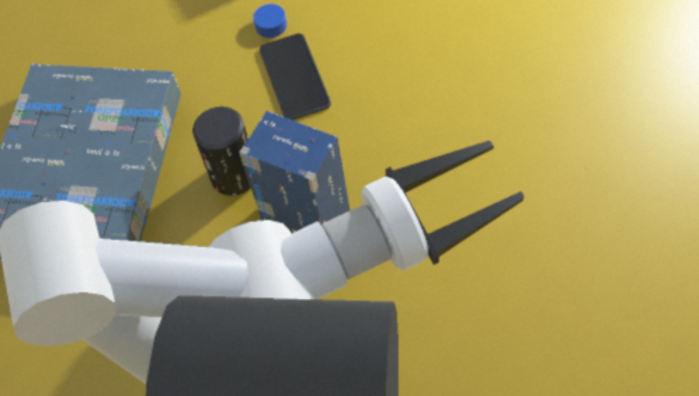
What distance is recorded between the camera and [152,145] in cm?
136.9

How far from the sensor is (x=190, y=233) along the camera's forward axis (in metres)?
1.356

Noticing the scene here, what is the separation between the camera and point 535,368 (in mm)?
1223

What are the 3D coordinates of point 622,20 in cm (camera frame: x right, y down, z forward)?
(38.6, -25.2, 147.5)

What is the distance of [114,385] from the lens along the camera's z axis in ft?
4.118

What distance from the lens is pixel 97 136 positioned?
1382mm

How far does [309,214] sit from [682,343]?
461 millimetres

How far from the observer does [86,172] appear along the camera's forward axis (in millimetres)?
1354

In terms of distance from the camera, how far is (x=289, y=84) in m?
1.458

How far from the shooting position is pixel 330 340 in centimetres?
50.5

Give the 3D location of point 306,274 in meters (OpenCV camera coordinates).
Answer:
(-0.037, 0.066, 0.888)

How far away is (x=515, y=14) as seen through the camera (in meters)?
1.497

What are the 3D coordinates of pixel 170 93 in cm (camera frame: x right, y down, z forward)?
(-25.0, -14.6, 142.8)
